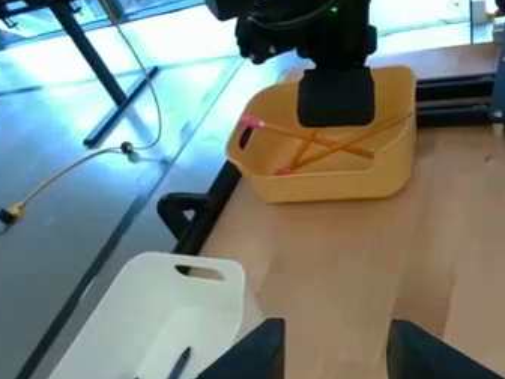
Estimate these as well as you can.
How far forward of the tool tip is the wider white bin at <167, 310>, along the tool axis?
36.2 centimeters

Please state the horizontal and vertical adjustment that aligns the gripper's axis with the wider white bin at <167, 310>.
left by 14.4 centimeters / down by 16.7 centimeters

